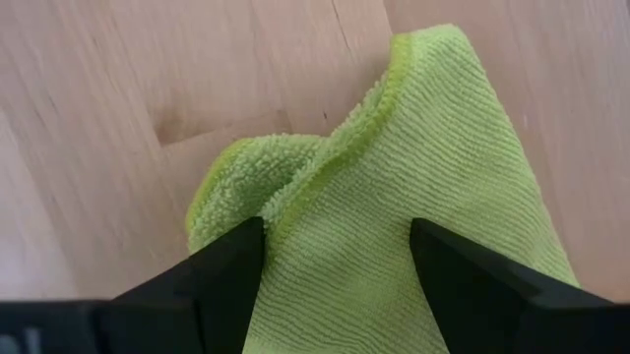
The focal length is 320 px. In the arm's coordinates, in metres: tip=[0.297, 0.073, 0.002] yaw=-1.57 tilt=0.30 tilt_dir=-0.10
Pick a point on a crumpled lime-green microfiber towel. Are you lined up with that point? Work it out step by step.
Crumpled lime-green microfiber towel: at (395, 226)
Spot straight below the gripper: (346, 231)
Error right in the picture ≈ 0.016 m
Error up in the picture ≈ 0.002 m
Picture right, in the arm's axes = (cos(yaw), sin(yaw)) = (cos(-1.57), sin(-1.57)) = (0.001, -1.000)
Picture up, in the arm's axes = (-sin(yaw), cos(yaw)) = (1.000, 0.001)
Move = error right × picture right + error up × picture up = 0.016 × (0.001, -1.000) + 0.002 × (1.000, 0.001) = (0.002, -0.016) m
New position = tip + move = (0.297, 0.073) + (0.002, -0.016) = (0.299, 0.057) m
Length of the move = √(0.002² + (-0.016)²) = 0.016 m
Lined up (within 0.02 m)? 0.016 < 0.02, so yes
